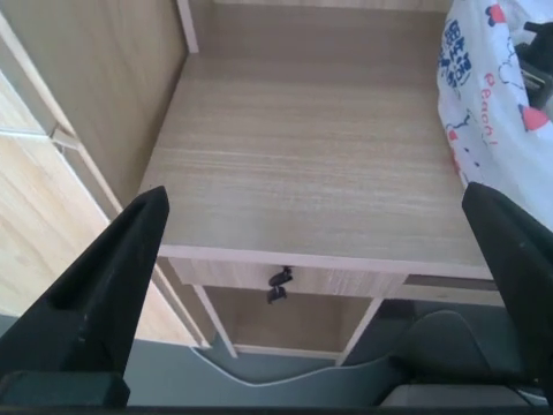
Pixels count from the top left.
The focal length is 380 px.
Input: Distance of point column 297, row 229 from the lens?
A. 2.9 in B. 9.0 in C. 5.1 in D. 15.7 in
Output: D. 15.7 in
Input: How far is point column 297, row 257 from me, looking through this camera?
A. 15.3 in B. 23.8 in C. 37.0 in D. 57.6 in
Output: A. 15.3 in
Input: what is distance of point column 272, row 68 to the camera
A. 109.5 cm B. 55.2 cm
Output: B. 55.2 cm
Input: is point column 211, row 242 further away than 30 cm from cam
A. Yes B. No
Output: A. Yes
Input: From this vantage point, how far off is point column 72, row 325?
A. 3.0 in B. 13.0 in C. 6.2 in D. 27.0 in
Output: A. 3.0 in
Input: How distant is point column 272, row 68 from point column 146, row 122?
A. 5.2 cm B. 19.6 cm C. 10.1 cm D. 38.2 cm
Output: B. 19.6 cm
